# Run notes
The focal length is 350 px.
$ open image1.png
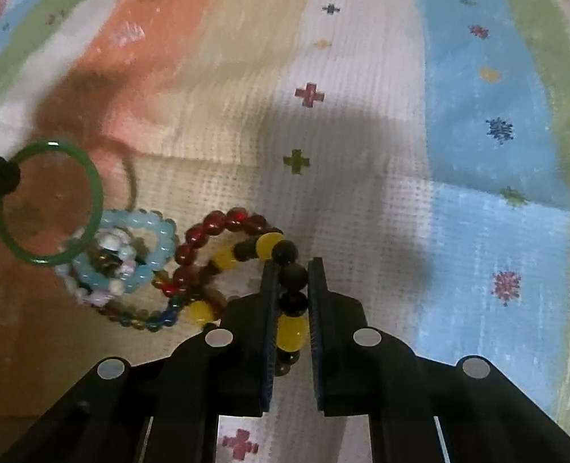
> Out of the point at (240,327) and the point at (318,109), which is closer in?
The point at (240,327).
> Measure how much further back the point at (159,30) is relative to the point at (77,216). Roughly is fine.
~53 mm.
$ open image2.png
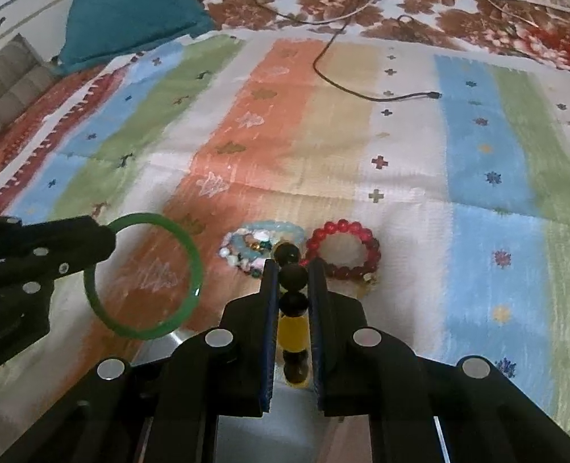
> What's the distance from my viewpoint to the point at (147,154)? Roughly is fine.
~442 mm.
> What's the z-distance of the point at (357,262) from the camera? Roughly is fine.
~324 mm.
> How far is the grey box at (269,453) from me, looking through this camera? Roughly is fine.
~227 mm.
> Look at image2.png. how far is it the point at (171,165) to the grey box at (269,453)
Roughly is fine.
~348 mm.
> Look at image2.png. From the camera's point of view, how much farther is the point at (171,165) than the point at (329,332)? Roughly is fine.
~345 mm.
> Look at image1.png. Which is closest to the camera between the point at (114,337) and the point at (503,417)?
The point at (503,417).
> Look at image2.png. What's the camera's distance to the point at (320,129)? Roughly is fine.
~447 mm.
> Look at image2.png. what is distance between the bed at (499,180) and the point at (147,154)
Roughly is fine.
~451 mm.
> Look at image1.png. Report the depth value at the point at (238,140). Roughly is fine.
~219 mm.
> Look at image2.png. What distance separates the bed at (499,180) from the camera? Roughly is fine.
~354 mm.
